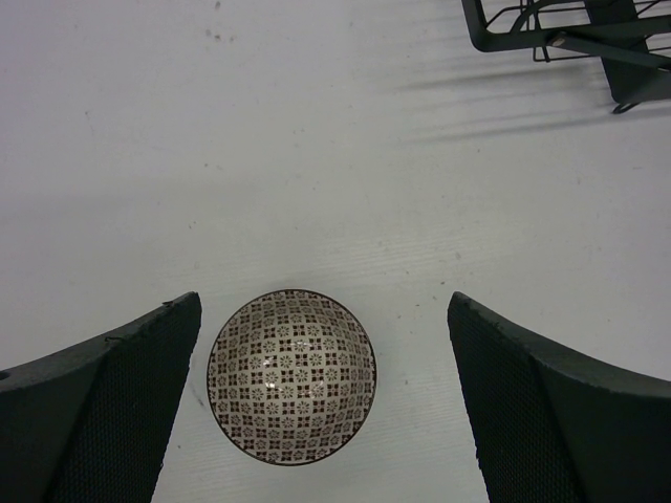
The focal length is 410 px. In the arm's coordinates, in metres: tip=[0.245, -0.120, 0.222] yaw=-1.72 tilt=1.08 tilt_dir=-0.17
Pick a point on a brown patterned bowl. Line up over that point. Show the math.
Brown patterned bowl: pixel (291, 374)
Spot straight below the gripper: (320, 338)
Offset right in the picture ≈ -0.022 m
Offset up in the picture ≈ -0.029 m
Picture right, in the arm's axes = (cos(yaw), sin(yaw)) = (cos(-1.72), sin(-1.72)) = (-0.149, -0.989)
Picture up, in the arm's axes = (-sin(yaw), cos(yaw)) = (0.989, -0.149)
Move = offset right · picture right + offset up · picture up = -0.022 · (-0.149, -0.989) + (-0.029) · (0.989, -0.149) = (-0.025, 0.026) m
Goal = tip + move = (0.245, -0.120) + (-0.025, 0.026) = (0.220, -0.094) m
Length of the move = √((-0.025)² + 0.026²) = 0.036 m
Lined up to begin with (within 0.02 m)? 0.036 ≥ 0.02, so no
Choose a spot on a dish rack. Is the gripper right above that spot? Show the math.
Dish rack: pixel (623, 31)
Spot straight below the gripper: (320, 338)
Offset right in the picture ≈ 0.211 m
Offset up in the picture ≈ 0.209 m
Picture right, in the arm's axes = (cos(yaw), sin(yaw)) = (cos(-1.72), sin(-1.72)) = (-0.149, -0.989)
Picture up, in the arm's axes = (-sin(yaw), cos(yaw)) = (0.989, -0.149)
Move = offset right · picture right + offset up · picture up = 0.211 · (-0.149, -0.989) + 0.209 · (0.989, -0.149) = (0.175, -0.240) m
Goal = tip + move = (0.245, -0.120) + (0.175, -0.240) = (0.420, -0.360) m
Length of the move = √(0.175² + (-0.240)²) = 0.297 m
Lined up (within 0.02 m)? 0.297 ≥ 0.02, so no
